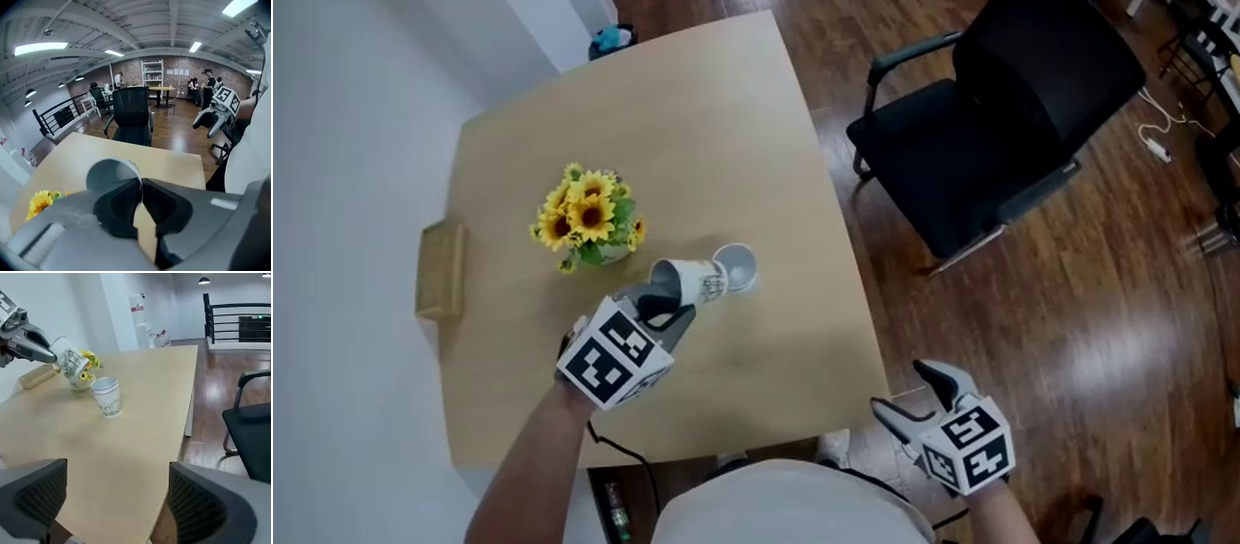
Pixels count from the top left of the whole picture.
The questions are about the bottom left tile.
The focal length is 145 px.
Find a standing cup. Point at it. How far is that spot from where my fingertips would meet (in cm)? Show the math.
Where the fingertips would meet: pixel (107, 460), depth ~ 10.7 cm
Standing cup: pixel (107, 395), depth ~ 37.0 cm
Forward = object depth - fingertip depth = 37.0 - 10.7 = 26.3 cm
Right of the fingertips ~ -1.6 cm
Down from the fingertips ~ -4.5 cm
Distance = sqrt(forward**2 + right**2 + down**2) = sqrt(26.3**2 + (-1.6)**2 + (-4.5)**2) = 26.7 cm
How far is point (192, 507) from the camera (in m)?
0.06
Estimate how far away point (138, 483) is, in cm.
22.4
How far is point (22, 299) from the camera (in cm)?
82.6
